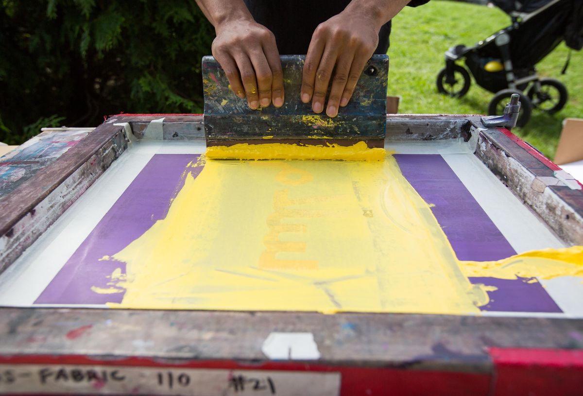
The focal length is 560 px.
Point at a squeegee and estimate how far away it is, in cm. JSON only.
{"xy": [297, 119], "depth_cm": 81.8}
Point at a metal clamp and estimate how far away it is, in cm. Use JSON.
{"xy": [506, 116], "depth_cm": 86.2}
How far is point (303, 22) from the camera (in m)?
1.031
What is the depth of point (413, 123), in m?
0.898
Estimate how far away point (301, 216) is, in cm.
69.5
